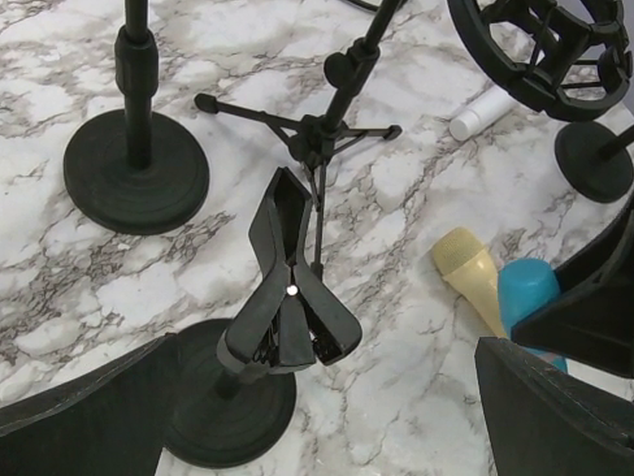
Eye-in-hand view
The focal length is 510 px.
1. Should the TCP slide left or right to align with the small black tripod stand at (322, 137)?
Left.
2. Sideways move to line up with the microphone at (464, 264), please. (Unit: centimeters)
Right by 10.4 centimeters.
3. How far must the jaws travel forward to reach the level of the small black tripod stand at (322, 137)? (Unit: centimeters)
27.7 centimeters.
